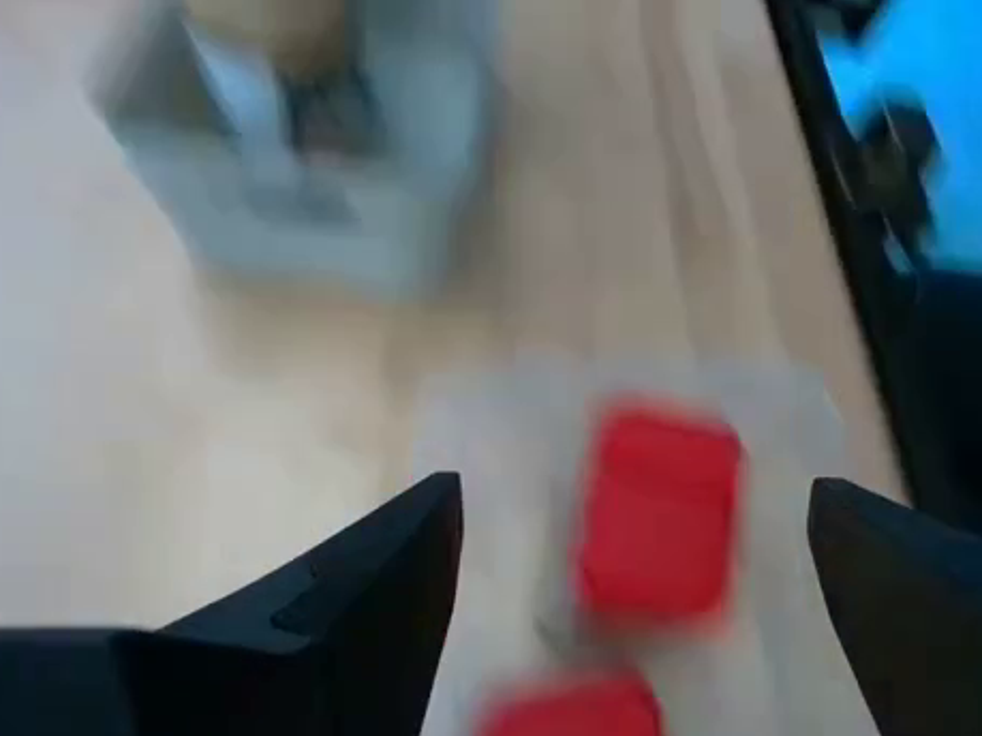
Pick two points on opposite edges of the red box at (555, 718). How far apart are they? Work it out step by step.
Actual size ≈ 4.4 cm
Edge pixels: (486, 718), (660, 718)
Size in pixels = 660 - 486 = 174 px
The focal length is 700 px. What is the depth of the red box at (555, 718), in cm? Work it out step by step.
Distance = focal length · actual size / size in pixels = 700 · 4.4 / 174 = 17.7 cm
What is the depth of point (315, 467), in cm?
28.0
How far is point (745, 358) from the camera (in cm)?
34.0
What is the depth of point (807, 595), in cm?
28.9
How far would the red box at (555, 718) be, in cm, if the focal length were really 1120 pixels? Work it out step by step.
Distance = focal length · actual size / size in pixels = 1120 · 4.4 / 174 = 28.3 cm
